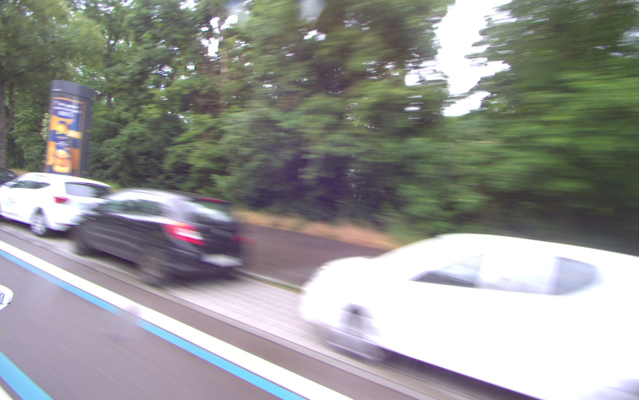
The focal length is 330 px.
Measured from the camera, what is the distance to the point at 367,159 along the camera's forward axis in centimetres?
993

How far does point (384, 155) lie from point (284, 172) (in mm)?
4883

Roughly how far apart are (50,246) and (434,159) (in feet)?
34.1

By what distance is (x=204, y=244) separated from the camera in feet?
17.2

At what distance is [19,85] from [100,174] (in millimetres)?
7375

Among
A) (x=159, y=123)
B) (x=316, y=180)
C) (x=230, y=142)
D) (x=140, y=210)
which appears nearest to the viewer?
(x=140, y=210)

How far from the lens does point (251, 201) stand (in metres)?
15.6

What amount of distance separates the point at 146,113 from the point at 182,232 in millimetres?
15971

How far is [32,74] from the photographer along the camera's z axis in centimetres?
1766

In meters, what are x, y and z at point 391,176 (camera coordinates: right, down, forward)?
(2.50, -1.13, 11.70)

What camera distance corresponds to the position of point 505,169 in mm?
9227

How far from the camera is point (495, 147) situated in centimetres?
910

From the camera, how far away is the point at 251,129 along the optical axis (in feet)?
37.9

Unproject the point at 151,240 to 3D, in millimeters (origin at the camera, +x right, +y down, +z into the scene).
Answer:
(-2602, 462, 5052)

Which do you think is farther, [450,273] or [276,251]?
[276,251]

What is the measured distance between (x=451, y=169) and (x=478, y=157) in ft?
3.99

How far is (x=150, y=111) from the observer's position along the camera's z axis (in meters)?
18.0

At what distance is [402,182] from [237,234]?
23.2ft

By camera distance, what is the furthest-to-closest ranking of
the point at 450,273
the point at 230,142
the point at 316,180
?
the point at 316,180 > the point at 230,142 > the point at 450,273

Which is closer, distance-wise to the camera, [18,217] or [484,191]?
[18,217]

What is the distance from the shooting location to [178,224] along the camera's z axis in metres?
5.01

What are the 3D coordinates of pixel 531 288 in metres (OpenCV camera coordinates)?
(1.80, 0.65, 2.81)

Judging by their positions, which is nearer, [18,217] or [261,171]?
[18,217]
